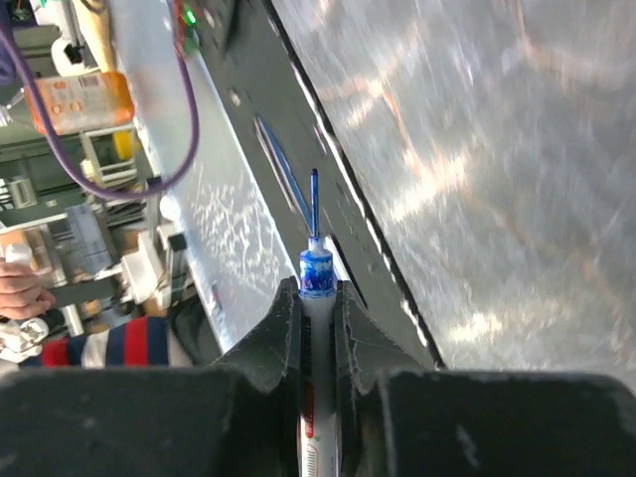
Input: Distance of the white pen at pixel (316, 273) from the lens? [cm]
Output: 12.4
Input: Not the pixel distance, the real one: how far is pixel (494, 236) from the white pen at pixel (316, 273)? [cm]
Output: 7.4
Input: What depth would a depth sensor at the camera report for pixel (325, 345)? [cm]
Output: 9.4
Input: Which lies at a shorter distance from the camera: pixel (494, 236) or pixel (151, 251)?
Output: pixel (494, 236)
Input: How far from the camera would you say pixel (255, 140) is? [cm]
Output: 31.3
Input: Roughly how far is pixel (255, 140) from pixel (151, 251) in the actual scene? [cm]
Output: 69.7
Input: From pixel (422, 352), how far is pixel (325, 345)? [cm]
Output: 14.0
